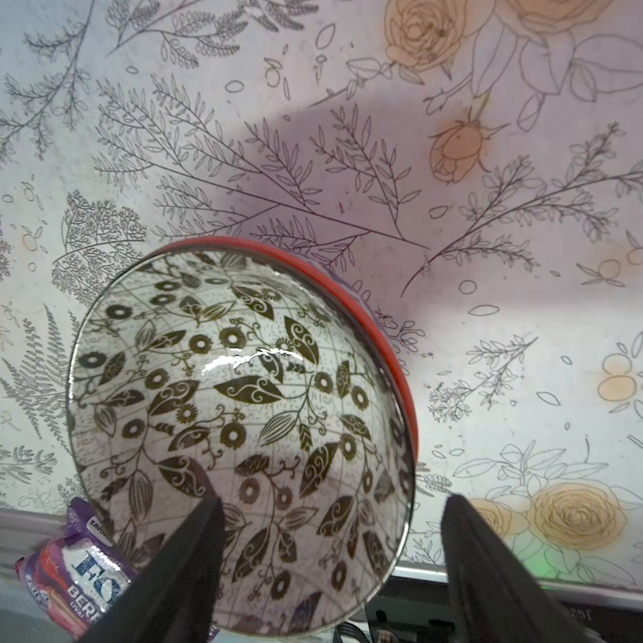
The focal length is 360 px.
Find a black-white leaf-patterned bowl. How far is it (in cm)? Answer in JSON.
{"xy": [240, 394], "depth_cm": 15.9}
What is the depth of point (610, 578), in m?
0.174
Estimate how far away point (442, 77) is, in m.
0.124
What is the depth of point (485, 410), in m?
0.162
